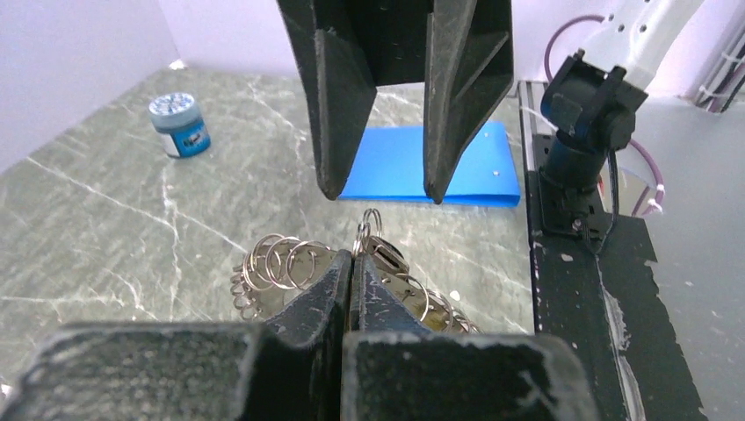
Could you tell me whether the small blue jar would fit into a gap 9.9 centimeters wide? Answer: yes
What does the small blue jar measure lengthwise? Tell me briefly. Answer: Probably 8.8 centimeters.
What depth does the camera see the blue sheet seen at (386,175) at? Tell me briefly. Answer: Maybe 49.2 centimeters.
